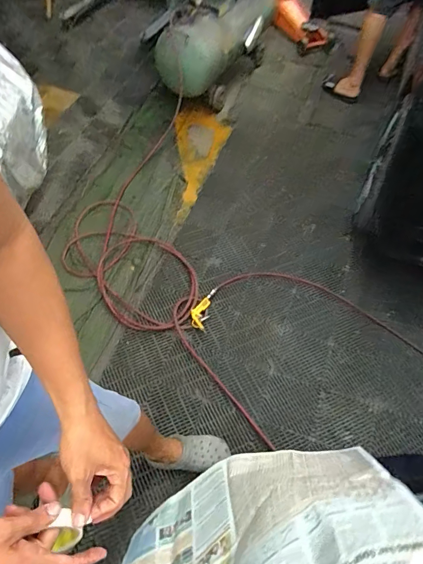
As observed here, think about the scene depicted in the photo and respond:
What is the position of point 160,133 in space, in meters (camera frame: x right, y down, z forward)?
(-0.313, -0.875, 2.341)

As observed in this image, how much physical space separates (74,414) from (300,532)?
34.4 cm

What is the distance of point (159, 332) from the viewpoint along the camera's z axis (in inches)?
60.26

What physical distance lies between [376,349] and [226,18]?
1.967 m

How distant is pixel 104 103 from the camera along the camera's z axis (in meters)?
2.471

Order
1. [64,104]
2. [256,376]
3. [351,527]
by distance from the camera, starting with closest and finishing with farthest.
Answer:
[351,527] < [256,376] < [64,104]

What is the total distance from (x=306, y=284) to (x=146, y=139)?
132.0cm

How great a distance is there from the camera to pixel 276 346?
154.5 centimetres

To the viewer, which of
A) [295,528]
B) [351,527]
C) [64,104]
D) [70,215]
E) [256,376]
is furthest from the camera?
[64,104]

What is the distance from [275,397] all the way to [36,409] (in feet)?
3.199

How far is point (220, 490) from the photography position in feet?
2.691

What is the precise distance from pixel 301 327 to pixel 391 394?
424 mm

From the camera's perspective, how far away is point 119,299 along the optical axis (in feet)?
5.290

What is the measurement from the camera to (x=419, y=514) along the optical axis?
0.439m

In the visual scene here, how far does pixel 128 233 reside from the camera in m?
1.849

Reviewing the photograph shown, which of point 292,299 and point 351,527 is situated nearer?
point 351,527

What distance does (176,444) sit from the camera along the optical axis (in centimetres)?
117.2

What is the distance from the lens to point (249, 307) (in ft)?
5.403

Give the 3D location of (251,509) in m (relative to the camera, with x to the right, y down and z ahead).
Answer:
(0.071, 0.408, 0.645)

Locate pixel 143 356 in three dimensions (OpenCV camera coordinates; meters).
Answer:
(-0.273, 0.301, 1.479)

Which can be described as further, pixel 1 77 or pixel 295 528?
pixel 1 77

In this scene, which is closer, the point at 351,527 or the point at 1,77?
the point at 351,527

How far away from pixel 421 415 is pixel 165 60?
2251 mm
